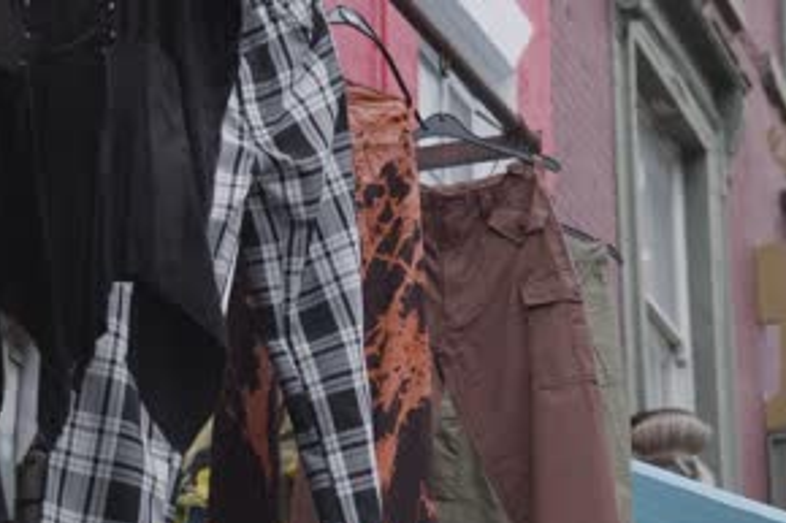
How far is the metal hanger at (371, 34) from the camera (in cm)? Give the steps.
Opposite edges: (329, 12), (421, 119)
True size ≈ 30.9 cm
Apparent size = √((421 − 329)² + (119 − 12)²) = 141 px
Focal length ≈ 2420 px
Distance from the camera = focal length × true size / apparent size = 2420 × 30.9 / 141 = 530.3 cm
